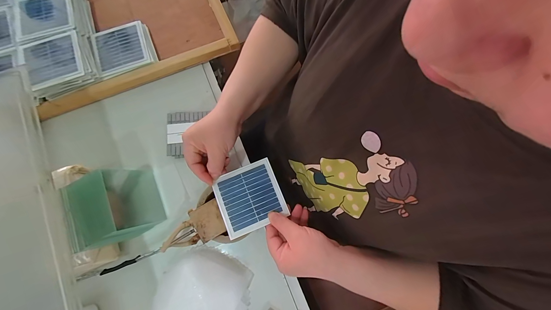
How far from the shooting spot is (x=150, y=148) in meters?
0.414

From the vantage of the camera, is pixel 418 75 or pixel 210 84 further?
pixel 210 84

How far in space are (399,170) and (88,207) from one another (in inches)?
15.71

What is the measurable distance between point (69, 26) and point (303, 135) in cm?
45.9

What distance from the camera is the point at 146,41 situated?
44.5 centimetres

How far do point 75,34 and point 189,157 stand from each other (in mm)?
332

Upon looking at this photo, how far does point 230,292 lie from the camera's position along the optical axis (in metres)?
0.342

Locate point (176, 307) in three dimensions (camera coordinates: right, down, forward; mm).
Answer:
(-140, 215, 331)

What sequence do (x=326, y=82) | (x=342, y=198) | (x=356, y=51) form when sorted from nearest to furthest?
(x=356, y=51) < (x=326, y=82) < (x=342, y=198)

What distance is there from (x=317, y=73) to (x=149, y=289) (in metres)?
0.397

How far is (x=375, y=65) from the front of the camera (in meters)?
0.220

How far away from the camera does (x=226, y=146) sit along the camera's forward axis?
0.335 metres

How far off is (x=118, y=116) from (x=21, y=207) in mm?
189

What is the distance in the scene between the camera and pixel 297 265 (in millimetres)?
298

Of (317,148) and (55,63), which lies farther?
(55,63)

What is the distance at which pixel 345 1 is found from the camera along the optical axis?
0.228m

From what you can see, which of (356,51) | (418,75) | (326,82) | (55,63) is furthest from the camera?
(55,63)

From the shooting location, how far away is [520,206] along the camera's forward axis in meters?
0.166

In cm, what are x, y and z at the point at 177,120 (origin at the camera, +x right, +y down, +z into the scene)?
(-17.6, -6.2, 41.9)

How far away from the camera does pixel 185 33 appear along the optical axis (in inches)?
18.18

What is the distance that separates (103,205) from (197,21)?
1.247 feet

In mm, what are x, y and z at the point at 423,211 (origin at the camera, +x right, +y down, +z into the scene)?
(143, 55, 226)

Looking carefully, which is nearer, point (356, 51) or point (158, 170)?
point (356, 51)
